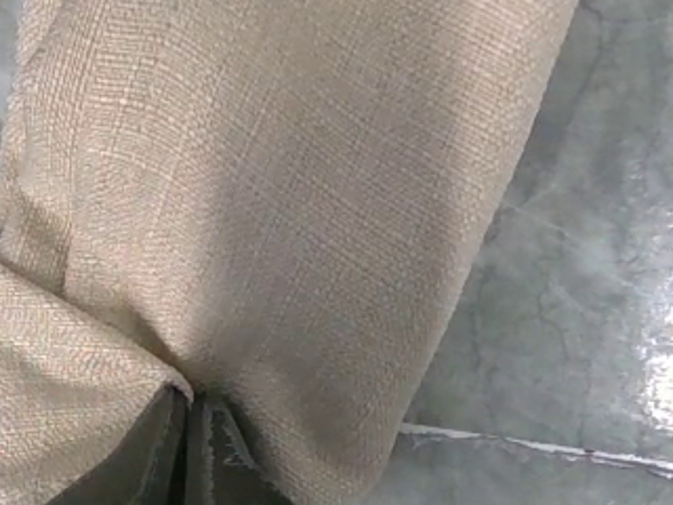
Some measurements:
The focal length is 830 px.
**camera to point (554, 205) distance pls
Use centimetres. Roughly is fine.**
14 cm.

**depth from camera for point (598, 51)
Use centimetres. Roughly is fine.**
13 cm.

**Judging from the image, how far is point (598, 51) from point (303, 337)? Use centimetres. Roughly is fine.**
6 cm.

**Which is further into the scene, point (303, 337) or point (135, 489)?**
Point (303, 337).

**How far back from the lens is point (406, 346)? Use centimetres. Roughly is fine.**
13 cm.

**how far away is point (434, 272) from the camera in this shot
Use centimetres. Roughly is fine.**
13 cm.

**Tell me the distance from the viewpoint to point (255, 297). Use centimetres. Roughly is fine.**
13 cm.

